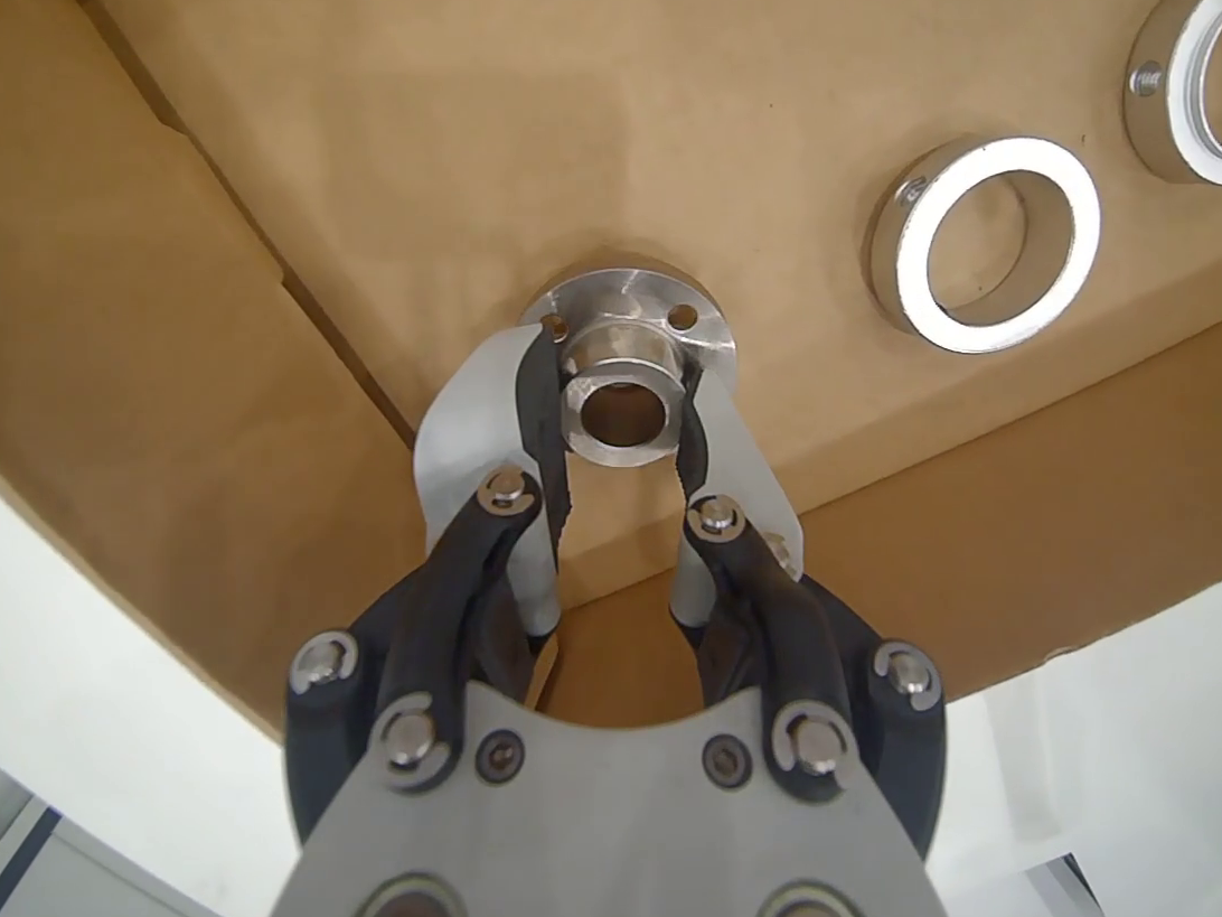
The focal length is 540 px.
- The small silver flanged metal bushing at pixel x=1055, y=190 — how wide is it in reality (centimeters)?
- about 5 centimeters
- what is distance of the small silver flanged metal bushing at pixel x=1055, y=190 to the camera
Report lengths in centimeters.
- about 12 centimeters
